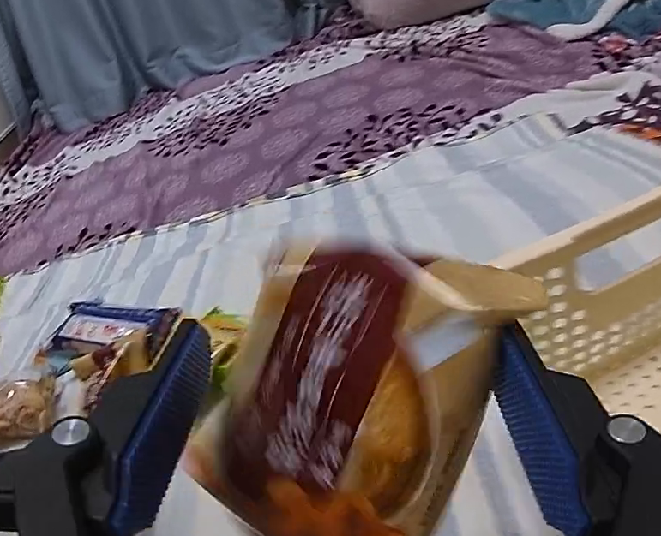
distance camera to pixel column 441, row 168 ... 27 inches
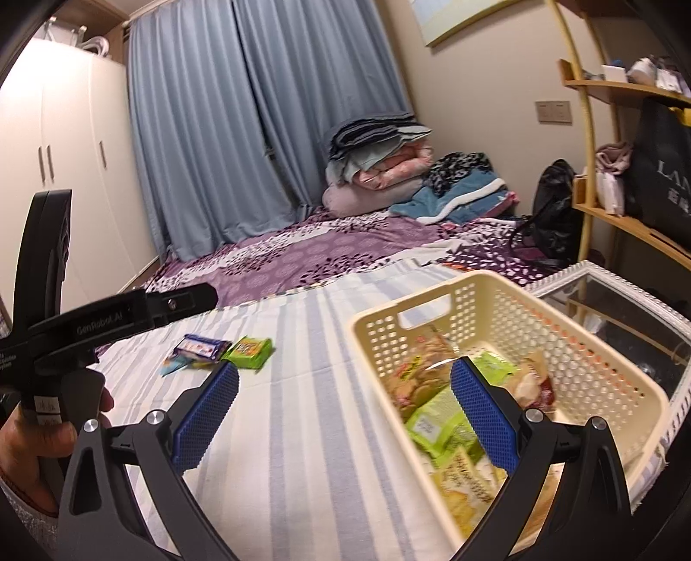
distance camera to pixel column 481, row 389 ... 3 inches
